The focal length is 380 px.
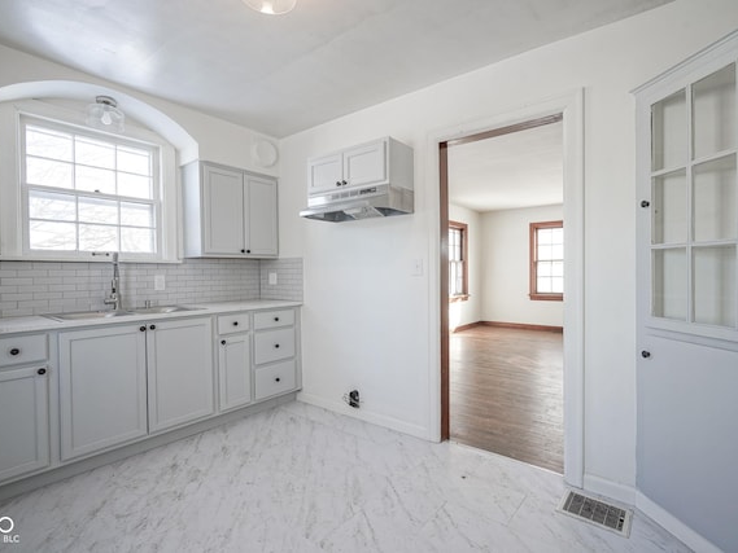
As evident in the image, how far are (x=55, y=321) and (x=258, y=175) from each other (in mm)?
2054

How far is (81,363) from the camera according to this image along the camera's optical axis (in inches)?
93.7

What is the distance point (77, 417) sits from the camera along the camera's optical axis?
237cm

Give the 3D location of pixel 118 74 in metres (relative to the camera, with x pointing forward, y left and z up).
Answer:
(2.66, 1.72, 1.39)

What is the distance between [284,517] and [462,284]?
6.71 m

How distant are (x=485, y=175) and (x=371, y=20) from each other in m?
3.75

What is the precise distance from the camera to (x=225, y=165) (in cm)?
349

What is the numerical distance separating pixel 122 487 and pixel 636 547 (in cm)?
270

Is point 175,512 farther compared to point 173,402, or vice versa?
point 173,402

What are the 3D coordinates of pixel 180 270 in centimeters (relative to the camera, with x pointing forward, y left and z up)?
(349, 170, 6)

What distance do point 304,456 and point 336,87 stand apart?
8.67 ft

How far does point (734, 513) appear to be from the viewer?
149cm

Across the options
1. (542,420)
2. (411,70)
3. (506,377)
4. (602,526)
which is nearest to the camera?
(602,526)

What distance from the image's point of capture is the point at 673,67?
68.5 inches

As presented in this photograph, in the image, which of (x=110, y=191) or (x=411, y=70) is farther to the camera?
(x=110, y=191)

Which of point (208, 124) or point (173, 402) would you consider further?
point (208, 124)

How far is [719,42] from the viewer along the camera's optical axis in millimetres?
1541

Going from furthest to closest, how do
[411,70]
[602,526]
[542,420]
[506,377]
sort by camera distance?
[506,377] > [542,420] > [411,70] > [602,526]

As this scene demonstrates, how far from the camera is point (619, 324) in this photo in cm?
206

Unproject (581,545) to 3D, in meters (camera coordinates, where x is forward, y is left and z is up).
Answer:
(1.72, -0.96, -1.22)

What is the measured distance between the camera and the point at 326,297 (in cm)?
354

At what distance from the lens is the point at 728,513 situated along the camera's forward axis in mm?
1517

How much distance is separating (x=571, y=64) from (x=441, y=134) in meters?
0.87
